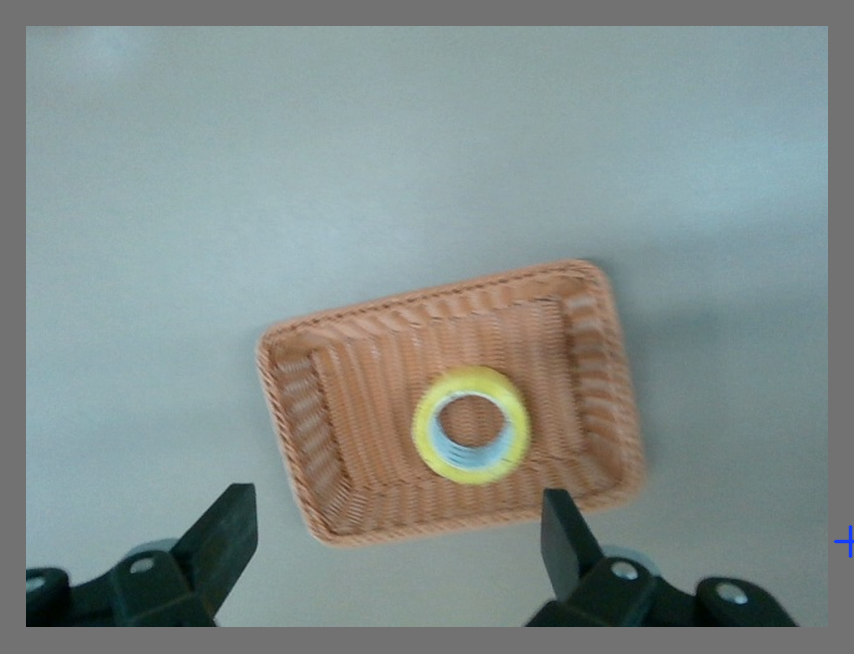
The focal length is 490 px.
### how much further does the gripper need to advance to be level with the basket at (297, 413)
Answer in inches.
13.4 inches ahead.

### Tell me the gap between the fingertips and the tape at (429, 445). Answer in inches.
13.0 inches.

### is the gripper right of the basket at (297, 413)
yes

